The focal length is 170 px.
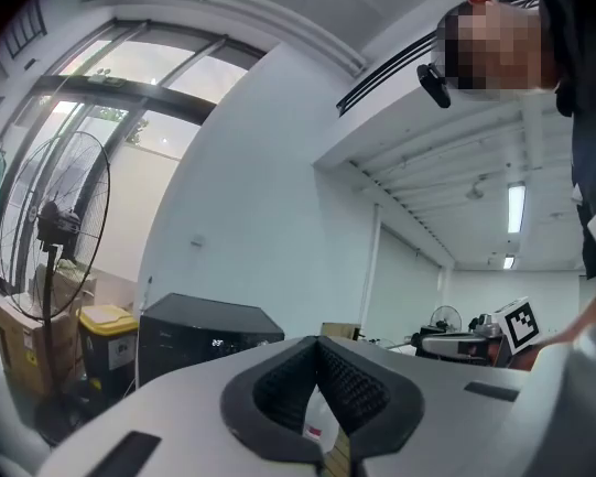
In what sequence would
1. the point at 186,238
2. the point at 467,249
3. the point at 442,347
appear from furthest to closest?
the point at 467,249 → the point at 186,238 → the point at 442,347

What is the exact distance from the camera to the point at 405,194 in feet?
7.164

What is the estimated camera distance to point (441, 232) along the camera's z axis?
2.835 m

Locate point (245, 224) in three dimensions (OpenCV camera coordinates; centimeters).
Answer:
(-46.1, -12.8, 143.4)

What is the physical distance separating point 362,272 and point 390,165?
142.2 cm

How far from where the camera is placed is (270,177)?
1.589 m

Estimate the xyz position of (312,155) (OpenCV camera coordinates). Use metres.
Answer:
(0.154, -0.972, 1.854)

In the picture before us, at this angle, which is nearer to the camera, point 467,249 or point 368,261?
point 368,261

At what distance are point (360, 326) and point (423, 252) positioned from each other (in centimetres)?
273.9

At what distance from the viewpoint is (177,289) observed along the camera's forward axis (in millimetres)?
1123

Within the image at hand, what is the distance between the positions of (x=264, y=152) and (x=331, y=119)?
1256 mm

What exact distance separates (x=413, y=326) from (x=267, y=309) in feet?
11.495

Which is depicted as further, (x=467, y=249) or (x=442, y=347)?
(x=467, y=249)

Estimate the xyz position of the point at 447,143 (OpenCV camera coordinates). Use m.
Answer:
(1.480, -1.010, 1.193)

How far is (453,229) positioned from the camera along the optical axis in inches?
99.77

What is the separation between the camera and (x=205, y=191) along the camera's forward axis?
1306 millimetres

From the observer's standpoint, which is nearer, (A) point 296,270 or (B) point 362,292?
(A) point 296,270

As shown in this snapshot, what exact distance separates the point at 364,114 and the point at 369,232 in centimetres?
147.3

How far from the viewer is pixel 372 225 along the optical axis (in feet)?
7.343

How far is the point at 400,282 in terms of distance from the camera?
2.720 m

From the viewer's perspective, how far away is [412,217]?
2630mm

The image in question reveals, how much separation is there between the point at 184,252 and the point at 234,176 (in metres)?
0.767

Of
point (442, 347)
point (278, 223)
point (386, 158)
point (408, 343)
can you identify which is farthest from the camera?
point (408, 343)
